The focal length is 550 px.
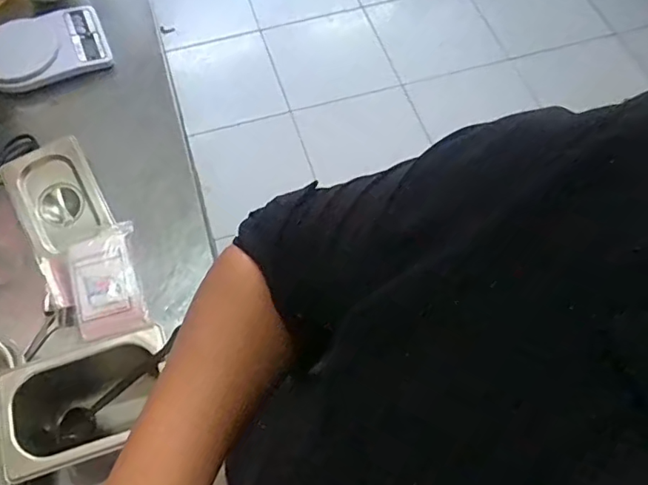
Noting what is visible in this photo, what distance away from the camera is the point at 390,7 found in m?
2.112

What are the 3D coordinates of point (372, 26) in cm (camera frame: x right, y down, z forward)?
(17.0, -80.2, 205.4)

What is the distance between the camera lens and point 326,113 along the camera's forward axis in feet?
5.865

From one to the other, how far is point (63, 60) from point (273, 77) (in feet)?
4.026

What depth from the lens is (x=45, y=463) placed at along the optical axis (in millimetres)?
500

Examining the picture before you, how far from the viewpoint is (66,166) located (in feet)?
2.341

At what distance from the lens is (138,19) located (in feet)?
3.749

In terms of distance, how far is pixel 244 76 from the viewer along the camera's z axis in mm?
1944

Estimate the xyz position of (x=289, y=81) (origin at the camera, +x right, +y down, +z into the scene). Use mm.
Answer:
(-131, -593, 1999)

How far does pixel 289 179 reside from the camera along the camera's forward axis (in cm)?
178.5

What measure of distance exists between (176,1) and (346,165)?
923 millimetres

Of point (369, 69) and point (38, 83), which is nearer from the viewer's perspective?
point (38, 83)

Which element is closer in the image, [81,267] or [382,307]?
[382,307]

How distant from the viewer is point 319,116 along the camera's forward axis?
5.859ft

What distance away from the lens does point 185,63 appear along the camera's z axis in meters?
1.839

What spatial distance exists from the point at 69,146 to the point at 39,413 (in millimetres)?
356

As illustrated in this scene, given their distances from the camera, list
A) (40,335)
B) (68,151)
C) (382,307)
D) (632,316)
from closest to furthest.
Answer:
(632,316) → (382,307) → (40,335) → (68,151)

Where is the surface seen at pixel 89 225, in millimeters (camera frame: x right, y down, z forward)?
(-316, -24, 703)

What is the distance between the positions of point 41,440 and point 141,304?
184 mm

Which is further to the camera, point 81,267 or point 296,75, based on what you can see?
point 296,75

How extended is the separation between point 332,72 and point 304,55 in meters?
0.120

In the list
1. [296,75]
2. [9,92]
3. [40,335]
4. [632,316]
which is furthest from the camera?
[296,75]

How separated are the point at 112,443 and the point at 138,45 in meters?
0.934
